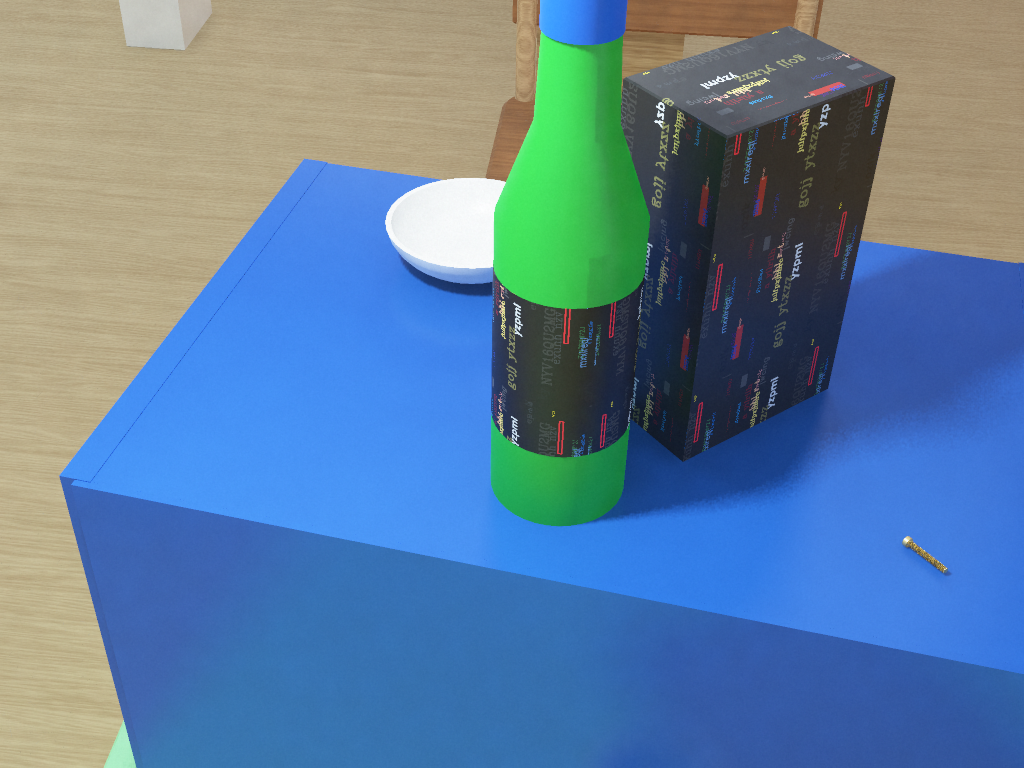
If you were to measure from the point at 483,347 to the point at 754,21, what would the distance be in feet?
4.183

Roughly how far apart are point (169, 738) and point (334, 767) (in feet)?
0.303

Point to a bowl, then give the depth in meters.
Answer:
(447, 228), 0.746 meters

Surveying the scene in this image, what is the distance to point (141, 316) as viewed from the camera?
2.246m

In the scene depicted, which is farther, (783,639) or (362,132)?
(362,132)

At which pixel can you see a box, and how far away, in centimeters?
[747, 227], 53.6 centimeters

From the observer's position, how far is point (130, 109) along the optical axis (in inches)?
111.73

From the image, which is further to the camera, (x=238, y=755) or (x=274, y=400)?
(x=238, y=755)

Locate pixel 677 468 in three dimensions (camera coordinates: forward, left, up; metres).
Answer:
(0.599, -0.075, -0.038)

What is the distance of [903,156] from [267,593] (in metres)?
2.407

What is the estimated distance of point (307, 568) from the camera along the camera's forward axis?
57.7cm

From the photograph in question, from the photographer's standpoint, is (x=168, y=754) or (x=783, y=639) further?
(x=168, y=754)

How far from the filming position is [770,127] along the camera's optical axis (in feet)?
1.675

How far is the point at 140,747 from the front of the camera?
0.701 m

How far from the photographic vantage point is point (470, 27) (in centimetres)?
320.8

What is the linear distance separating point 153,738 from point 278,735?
7.8 cm

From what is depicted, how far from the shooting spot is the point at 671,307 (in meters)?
0.566

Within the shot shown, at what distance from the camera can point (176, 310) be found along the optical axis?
226.2 centimetres

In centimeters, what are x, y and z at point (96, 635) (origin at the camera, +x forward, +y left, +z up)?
(169.8, 53.7, -32.5)
